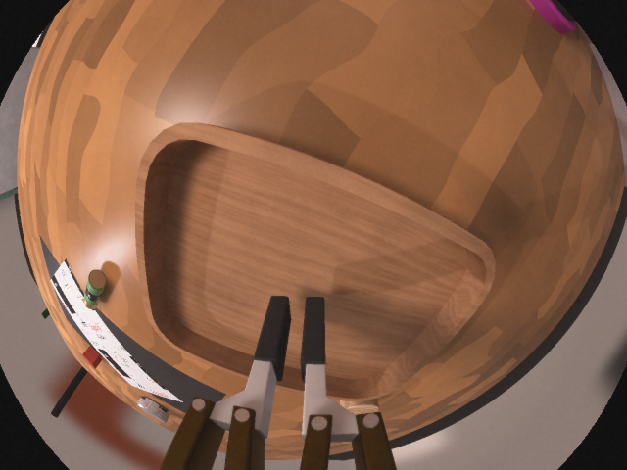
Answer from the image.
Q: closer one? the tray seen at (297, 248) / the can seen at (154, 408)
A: the tray
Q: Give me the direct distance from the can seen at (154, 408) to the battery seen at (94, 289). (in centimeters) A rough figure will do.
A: 41cm
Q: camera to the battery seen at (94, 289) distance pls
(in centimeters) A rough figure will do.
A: 12cm
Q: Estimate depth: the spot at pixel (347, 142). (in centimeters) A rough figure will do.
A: 9cm
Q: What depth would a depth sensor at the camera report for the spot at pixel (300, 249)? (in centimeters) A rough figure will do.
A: 11cm
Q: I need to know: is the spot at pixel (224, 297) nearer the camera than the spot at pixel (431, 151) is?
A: no
